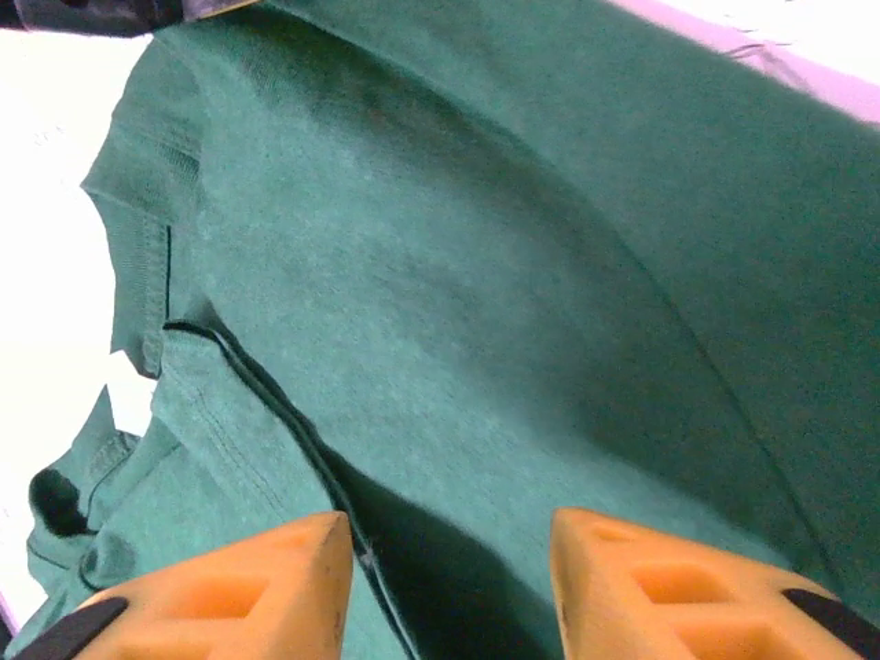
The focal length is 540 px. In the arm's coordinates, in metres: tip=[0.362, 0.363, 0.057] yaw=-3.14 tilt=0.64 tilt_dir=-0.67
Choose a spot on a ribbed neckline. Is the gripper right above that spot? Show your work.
Ribbed neckline: at (138, 248)
Where the gripper would land: (517, 482)
Offset right in the picture ≈ -0.149 m
Offset up in the picture ≈ 0.061 m
Picture right, in the arm's axes = (cos(yaw), sin(yaw)) = (cos(-3.14), sin(-3.14)) = (-1.000, -0.002)
Picture up, in the arm's axes = (-sin(yaw), cos(yaw)) = (0.002, -1.000)
Move = offset right * picture right + offset up * picture up = -0.149 * (-1.000, -0.002) + 0.061 * (0.002, -1.000) = (0.149, -0.061) m
Target = tip + move = (0.362, 0.363) + (0.149, -0.061) = (0.511, 0.302) m
Distance to move = sqrt(0.149^2 + (-0.061)^2) = 0.161 m
Lined up (within 0.02 m)? 0.161 >= 0.02, so no
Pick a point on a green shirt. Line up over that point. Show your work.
Green shirt: at (481, 275)
Where the gripper would land: (517, 482)
Offset right in the picture ≈ -0.009 m
Offset up in the picture ≈ 0.046 m
Picture right, in the arm's axes = (cos(yaw), sin(yaw)) = (cos(-3.14), sin(-3.14)) = (-1.000, -0.002)
Picture up, in the arm's axes = (-sin(yaw), cos(yaw)) = (0.002, -1.000)
Move = offset right * picture right + offset up * picture up = -0.009 * (-1.000, -0.002) + 0.046 * (0.002, -1.000) = (0.009, -0.046) m
Target = tip + move = (0.362, 0.363) + (0.009, -0.046) = (0.371, 0.317) m
Distance to move = sqrt(0.009^2 + (-0.046)^2) = 0.047 m
Lined up before moving (within 0.02 m)? 0.047 >= 0.02, so no
